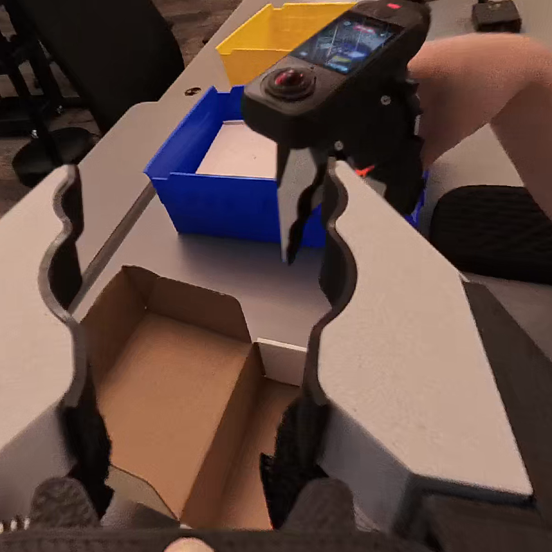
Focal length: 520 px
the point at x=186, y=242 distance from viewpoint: 63 cm
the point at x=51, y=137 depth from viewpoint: 222 cm
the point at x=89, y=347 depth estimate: 40 cm
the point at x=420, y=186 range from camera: 32 cm
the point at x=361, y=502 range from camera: 8 cm
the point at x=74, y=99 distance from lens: 263 cm
